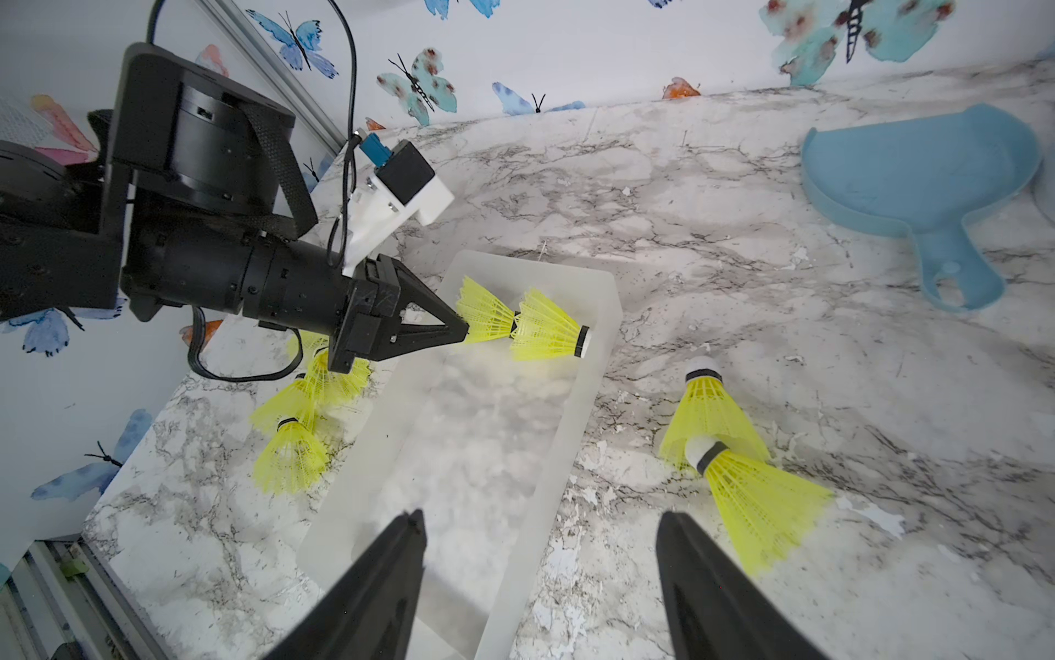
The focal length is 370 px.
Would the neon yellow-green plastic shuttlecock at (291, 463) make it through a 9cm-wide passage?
yes
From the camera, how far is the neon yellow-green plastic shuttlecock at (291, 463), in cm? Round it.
37
